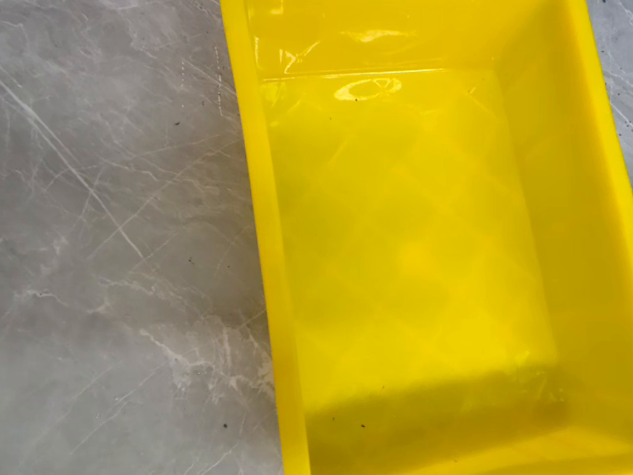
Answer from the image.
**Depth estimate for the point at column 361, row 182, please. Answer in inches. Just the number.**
10.2

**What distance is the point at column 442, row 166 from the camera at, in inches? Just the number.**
10.5

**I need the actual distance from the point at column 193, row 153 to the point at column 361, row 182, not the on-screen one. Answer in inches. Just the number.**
3.8

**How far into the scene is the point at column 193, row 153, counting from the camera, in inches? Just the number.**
10.1

